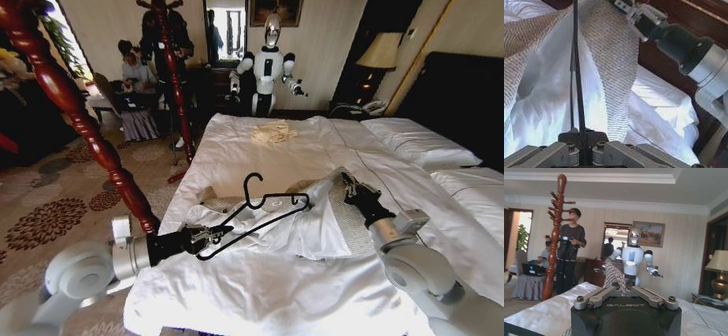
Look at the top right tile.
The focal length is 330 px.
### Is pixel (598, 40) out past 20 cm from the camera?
Yes.

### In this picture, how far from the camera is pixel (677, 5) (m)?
1.886 m.

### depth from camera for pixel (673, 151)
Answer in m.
1.089 m.

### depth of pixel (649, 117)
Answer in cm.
118.7 cm.

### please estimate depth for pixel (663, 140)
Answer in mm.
1104 mm.

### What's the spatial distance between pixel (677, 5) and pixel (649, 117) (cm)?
92.6 cm.

